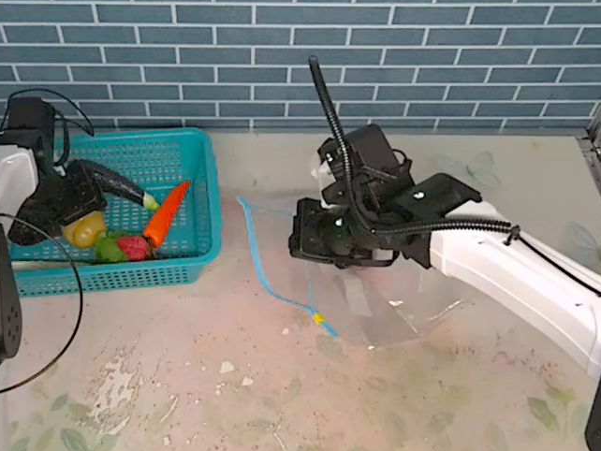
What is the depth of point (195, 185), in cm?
113.2
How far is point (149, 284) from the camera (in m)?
1.006
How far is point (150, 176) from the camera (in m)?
1.137
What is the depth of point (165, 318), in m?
0.998
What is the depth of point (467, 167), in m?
1.193
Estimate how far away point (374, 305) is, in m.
0.992
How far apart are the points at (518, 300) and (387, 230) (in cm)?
13.0
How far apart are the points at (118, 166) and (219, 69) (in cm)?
23.5
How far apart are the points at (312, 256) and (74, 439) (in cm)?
40.0
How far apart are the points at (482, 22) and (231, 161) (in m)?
0.477
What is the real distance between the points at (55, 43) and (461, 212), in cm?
76.0
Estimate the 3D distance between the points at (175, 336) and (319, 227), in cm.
31.7
